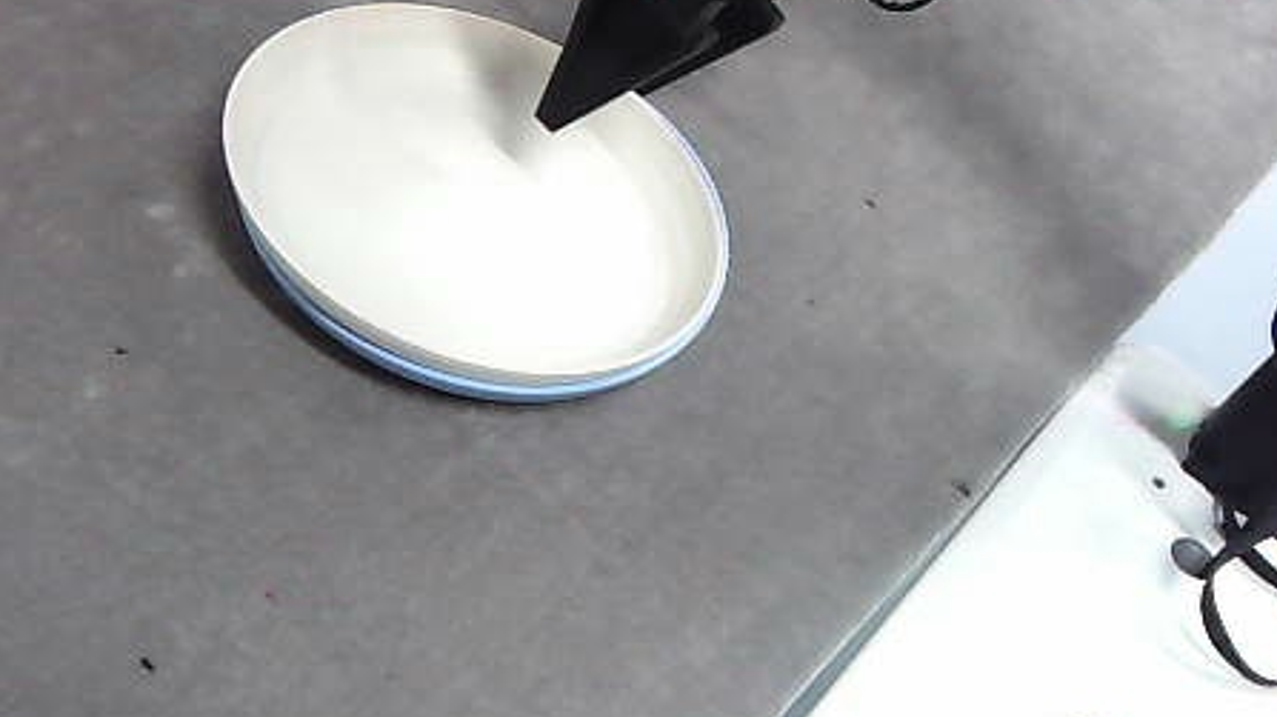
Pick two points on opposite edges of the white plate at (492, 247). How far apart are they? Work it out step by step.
Actual size ≈ 20.3 cm
Edges: (247, 64), (687, 342)
Size in pixels = √((687 - 247)² + (342 - 64)²) = 520 px
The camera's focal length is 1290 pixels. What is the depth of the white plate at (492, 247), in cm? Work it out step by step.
Depth = focal length · actual size / size in pixels = 1290 · 20.3 / 520 = 50.4 cm
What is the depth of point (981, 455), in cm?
54.7
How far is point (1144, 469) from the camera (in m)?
0.562
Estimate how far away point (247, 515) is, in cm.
43.7
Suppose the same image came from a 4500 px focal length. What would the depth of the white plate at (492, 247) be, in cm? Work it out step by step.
Depth = focal length · actual size / size in pixels = 4500 · 20.3 / 520 = 175.7 cm
